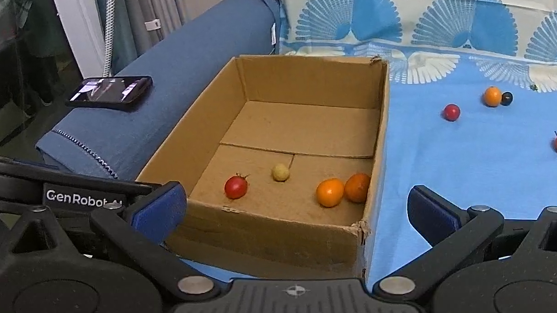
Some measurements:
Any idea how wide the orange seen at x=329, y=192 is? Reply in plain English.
roughly 1.4 inches
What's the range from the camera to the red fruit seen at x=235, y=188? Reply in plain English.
Approximately 18.6 inches.
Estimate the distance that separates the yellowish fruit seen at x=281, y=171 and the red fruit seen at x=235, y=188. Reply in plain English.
My estimate is 2.9 inches.
